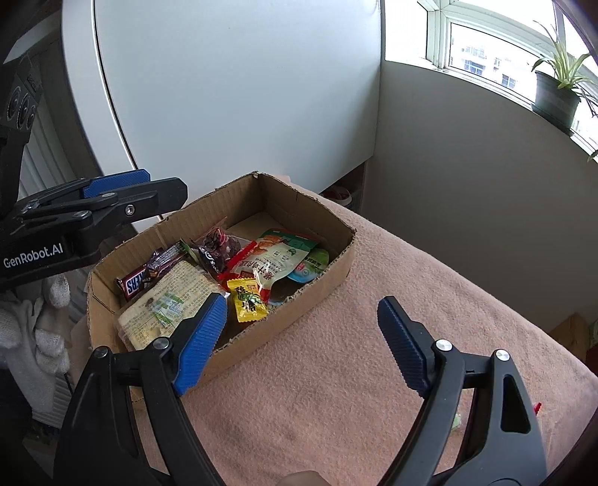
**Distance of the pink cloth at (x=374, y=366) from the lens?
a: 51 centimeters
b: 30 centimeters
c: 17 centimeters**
c: 17 centimeters

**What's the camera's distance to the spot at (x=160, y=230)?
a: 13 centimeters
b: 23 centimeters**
b: 23 centimeters

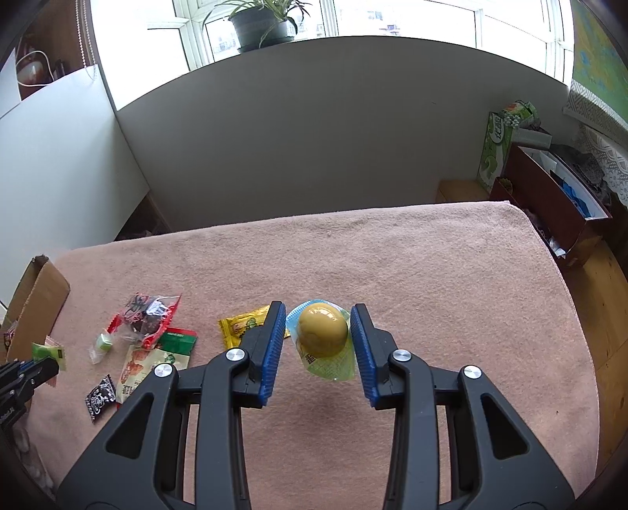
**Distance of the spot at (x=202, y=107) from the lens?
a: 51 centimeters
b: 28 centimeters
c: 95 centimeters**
a: 51 centimeters

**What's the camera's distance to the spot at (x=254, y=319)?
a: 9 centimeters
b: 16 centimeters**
b: 16 centimeters

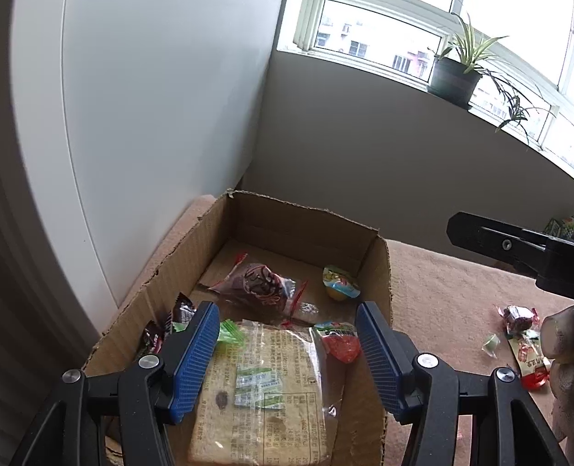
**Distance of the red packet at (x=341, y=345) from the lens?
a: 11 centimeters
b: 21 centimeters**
b: 21 centimeters

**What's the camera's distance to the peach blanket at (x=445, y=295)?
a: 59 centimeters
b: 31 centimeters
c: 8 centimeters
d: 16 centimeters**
b: 31 centimeters

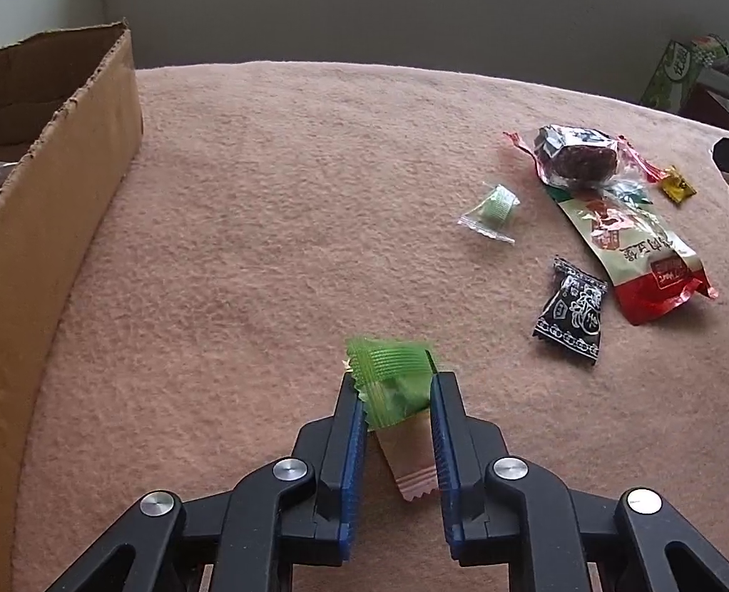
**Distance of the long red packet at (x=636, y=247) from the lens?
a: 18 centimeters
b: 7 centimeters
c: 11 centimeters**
a: 18 centimeters

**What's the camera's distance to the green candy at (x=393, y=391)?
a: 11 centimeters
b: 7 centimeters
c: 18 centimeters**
a: 11 centimeters

